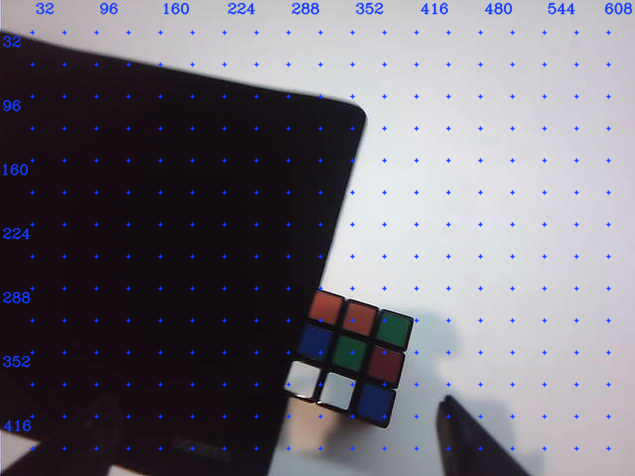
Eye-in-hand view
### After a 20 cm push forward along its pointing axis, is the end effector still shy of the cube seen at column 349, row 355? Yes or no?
No

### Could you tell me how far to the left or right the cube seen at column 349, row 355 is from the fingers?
Right 2.1 cm

